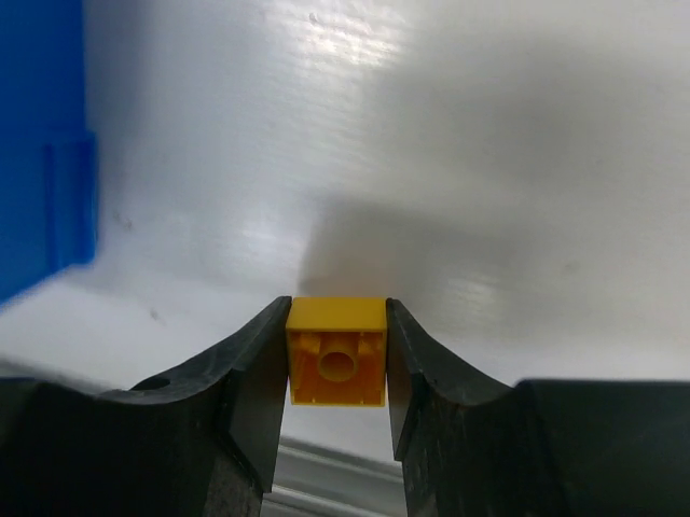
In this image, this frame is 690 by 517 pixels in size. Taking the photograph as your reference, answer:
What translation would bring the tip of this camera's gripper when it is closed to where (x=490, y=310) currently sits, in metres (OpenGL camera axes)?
(0.055, -0.001, -0.005)

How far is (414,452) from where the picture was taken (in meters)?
0.072

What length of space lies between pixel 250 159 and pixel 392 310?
0.070m

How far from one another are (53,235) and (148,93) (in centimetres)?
5.9

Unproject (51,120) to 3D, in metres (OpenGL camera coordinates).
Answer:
(-0.094, 0.042, -0.129)

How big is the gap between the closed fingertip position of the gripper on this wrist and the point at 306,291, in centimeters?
1.8

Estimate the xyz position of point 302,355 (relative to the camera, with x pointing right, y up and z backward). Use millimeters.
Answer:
(-16, -31, -129)

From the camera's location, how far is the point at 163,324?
0.175 metres

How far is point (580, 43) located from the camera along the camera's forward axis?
12.0 centimetres

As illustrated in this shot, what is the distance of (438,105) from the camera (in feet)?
0.430

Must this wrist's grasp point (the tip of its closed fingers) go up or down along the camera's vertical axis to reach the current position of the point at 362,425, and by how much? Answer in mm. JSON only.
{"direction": "down", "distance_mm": 54}

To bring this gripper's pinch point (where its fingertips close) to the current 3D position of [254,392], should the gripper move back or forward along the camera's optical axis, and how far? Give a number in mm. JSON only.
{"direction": "back", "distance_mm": 57}

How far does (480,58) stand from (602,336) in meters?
0.106

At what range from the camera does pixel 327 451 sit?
19.2 centimetres

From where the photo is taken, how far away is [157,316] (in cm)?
17.3

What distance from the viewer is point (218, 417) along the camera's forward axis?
0.069 metres

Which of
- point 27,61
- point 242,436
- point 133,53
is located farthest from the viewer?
point 133,53

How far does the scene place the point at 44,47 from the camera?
0.394 ft

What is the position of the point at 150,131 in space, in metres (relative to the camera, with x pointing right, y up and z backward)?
(-0.071, 0.043, -0.146)

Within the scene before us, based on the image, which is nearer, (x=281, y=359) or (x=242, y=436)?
(x=242, y=436)

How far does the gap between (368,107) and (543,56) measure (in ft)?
0.176

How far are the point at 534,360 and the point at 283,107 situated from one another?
128 mm

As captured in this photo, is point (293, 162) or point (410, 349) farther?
point (293, 162)

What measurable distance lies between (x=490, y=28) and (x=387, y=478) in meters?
0.192

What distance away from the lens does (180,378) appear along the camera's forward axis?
79mm

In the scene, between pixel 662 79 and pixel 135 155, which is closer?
pixel 662 79

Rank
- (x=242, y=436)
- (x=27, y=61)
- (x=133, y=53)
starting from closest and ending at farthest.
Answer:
(x=242, y=436), (x=27, y=61), (x=133, y=53)
